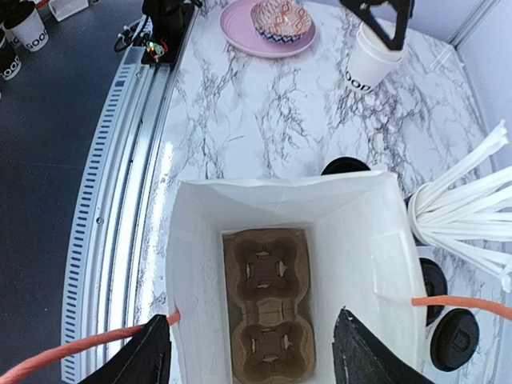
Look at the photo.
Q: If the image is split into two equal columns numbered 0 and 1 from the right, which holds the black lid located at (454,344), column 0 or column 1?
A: Column 0
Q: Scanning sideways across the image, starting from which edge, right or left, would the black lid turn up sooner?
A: Right
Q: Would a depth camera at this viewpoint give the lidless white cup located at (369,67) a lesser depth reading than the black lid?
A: No
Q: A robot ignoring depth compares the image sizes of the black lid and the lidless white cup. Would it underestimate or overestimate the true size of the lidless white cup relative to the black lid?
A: Underestimate
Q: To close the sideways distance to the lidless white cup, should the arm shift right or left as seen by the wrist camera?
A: Right
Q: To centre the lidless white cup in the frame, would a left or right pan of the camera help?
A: Right
